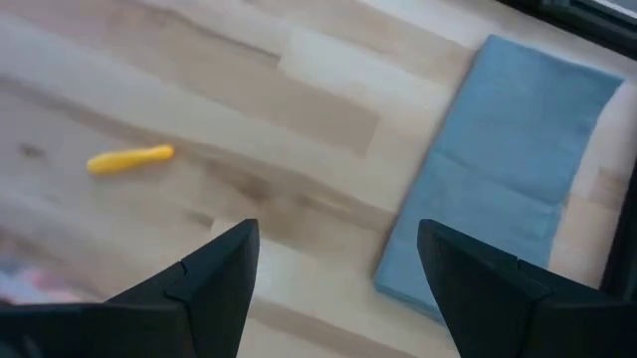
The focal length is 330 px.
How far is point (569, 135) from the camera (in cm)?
26.9
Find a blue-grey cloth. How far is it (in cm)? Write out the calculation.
Location: (492, 184)
Opposite edges: (427, 158), (561, 212)
Size in the image = sqrt((561 - 427)**2 + (212 - 158)**2) = 144 px
Real size ~ 12.0 cm
Distance from the camera = focal length * real size / size in the image = 330 * 12.0 / 144 = 27.5 cm
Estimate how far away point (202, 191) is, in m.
0.26
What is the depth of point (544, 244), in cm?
26.3
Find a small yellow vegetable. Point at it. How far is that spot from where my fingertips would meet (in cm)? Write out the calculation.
Where the fingertips would meet: pixel (349, 233), depth ~ 10.9 cm
Small yellow vegetable: pixel (113, 162), depth ~ 25.0 cm
Ahead = object depth - fingertip depth = 25.0 - 10.9 = 14.1 cm
Right of the fingertips ~ -16.9 cm
Down from the fingertips ~ -3.1 cm
Straight-line distance = sqrt(ahead**2 + right**2 + down**2) = sqrt(14.1**2 + (-16.9)**2 + (-3.1)**2) = 22.2 cm
